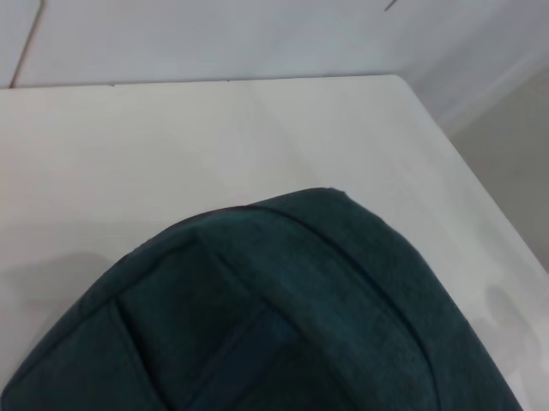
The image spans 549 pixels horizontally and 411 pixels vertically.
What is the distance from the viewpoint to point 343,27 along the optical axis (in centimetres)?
56.0

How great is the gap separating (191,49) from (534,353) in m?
0.517

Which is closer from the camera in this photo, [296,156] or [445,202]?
[296,156]

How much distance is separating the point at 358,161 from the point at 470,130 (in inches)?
46.77

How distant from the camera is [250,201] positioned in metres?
0.454

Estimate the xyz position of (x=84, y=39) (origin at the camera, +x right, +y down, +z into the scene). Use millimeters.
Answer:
(-127, -116, 362)

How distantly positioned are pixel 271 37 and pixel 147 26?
147 mm

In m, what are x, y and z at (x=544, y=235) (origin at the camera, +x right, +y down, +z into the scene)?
(0.855, 0.086, 1.641)

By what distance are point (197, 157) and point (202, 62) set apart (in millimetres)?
91

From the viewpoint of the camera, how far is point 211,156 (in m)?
0.454

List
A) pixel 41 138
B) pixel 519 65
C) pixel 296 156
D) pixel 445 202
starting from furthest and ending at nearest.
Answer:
1. pixel 519 65
2. pixel 445 202
3. pixel 296 156
4. pixel 41 138

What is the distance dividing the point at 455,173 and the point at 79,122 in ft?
1.779

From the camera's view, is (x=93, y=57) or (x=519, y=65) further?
(x=519, y=65)

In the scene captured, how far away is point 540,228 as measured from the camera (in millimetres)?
1639

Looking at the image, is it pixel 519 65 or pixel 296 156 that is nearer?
pixel 296 156

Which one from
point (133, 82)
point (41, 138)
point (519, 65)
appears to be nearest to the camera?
point (41, 138)

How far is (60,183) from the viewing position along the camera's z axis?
1.148 feet

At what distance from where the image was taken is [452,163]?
0.762 m

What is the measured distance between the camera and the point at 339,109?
63.6 centimetres

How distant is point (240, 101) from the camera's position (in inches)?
20.54

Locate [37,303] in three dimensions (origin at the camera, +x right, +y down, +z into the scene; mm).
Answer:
(-132, 54, 300)

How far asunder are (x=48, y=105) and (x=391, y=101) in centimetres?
49.6

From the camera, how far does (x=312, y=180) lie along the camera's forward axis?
529mm
